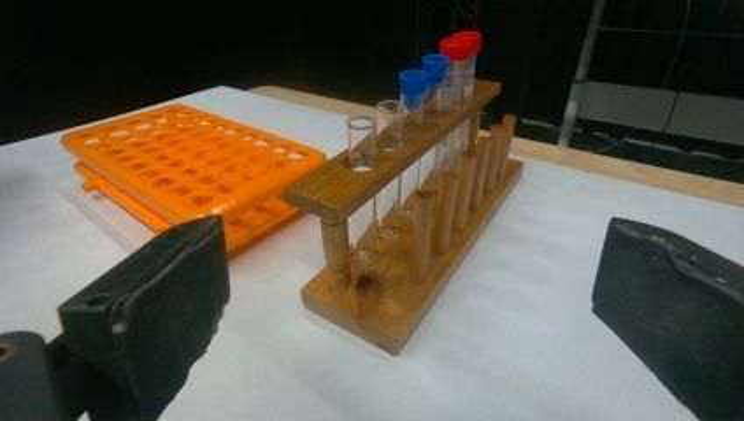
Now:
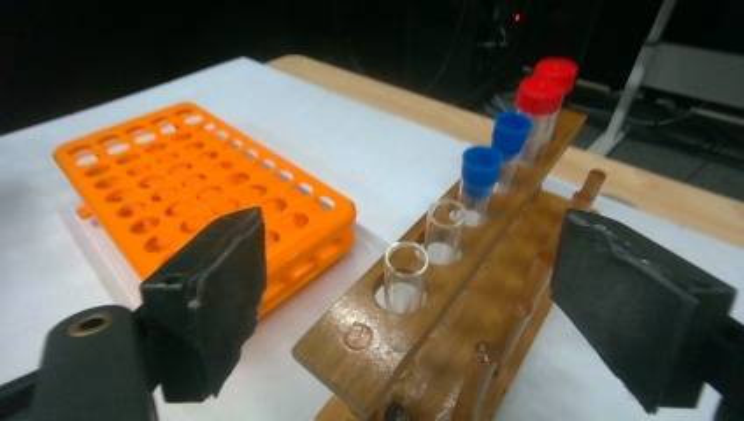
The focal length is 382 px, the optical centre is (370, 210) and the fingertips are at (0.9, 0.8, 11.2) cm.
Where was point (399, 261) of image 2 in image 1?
[361, 151]
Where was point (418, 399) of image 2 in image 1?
[382, 273]
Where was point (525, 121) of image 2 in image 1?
[443, 58]
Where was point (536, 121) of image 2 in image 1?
[452, 62]
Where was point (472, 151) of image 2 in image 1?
[406, 72]
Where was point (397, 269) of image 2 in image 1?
[359, 155]
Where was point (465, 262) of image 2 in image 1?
[408, 148]
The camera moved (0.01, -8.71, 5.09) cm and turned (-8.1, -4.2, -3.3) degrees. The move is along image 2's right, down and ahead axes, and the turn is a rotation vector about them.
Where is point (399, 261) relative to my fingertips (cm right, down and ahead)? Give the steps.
Match in image 1: (361, 151)
Lens distortion: small
Corrected for the turn = (361, 151) rotated by (8.1, 4.2, 3.3) degrees = (394, 94)
Disparity in y = 94 - 261 = -167 px
Pixels from centre = 94 - 210 = -116 px
Depth = (focal length * move down - pixels from centre * move ahead) / disparity = (382 * (-8.71) - (-116) * 5.09) / (-167) = (-3327.22 - (-590.44)) / (-167) = -2736.78 / (-167) = 16.4 cm
Right of the camera = (x - centre x) * depth / focal length = (399 - 370) * 16.4 / 382 = 1.2 cm
Down from the camera = (y - centre y) * depth / focal length = (261 - 210) * 16.4 / 382 = 2.2 cm
Offset = (right, down, depth) - fingertips = (1.2, 2.2, 16.4) - (0.9, 0.8, 11.2) = (0.3, 1.4, 5.2) cm
Between the fingers? no
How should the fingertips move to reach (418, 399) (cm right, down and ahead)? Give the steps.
Match in image 1: (382, 273)
Lens distortion: small
Corrected for the turn = (382, 273) rotated by (8.1, 4.2, 3.3) degrees = (408, 220)
Disparity in y = 220 - 399 = -179 px
Pixels from centre = 220 - 210 = 10 px
Depth = (focal length * move down - pixels from centre * move ahead) / disparity = (382 * (-8.71) - 10 * 5.09) / (-179) = (-3327.22 - 50.9) / (-179) = -3378.12 / (-179) = 18.9 cm
Right of the camera = (x - centre x) * depth / focal length = (418 - 370) * 18.9 / 382 = 2.4 cm
Down from the camera = (y - centre y) * depth / focal length = (399 - 210) * 18.9 / 382 = 9.4 cm
Offset = (right, down, depth) - fingertips = (2.4, 9.4, 18.9) - (0.9, 0.8, 11.2) = (1.5, 8.6, 7.7) cm
Between the fingers? no
